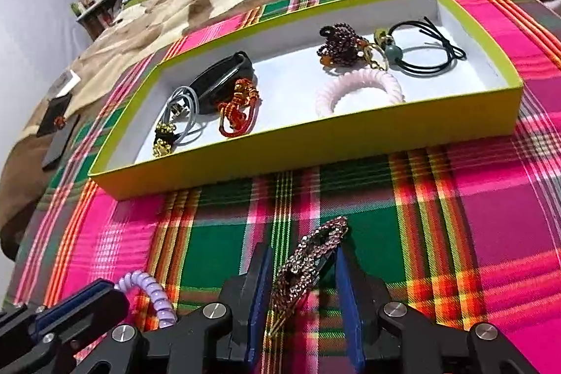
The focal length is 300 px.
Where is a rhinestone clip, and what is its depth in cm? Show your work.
Pixel: (309, 260)
Edges: (284, 261), (316, 285)
Span in pixels = sqrt((316 - 284)**2 + (285 - 261)**2) = 40 px
Actual span ~ 1.7 cm
Distance from the camera = focal length * actual span / span in pixels = 300 * 1.7 / 40 = 12.8 cm
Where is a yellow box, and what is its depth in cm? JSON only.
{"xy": [304, 147], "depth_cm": 15.2}
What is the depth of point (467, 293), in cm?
10.1
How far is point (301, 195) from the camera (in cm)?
15.8
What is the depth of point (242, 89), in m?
0.217
